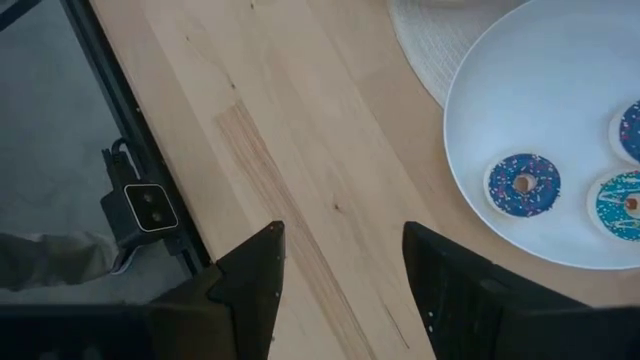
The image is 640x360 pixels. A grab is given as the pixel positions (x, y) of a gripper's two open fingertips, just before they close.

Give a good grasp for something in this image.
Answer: [[105, 179], [155, 151]]

